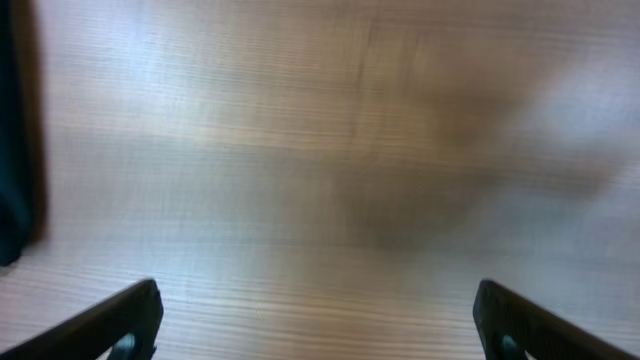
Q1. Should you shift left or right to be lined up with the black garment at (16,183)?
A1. Should be left.

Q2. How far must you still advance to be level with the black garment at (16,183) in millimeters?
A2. Approximately 144mm.

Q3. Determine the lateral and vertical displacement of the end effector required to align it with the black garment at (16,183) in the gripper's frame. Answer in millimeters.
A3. Shift 228mm left and 35mm down.

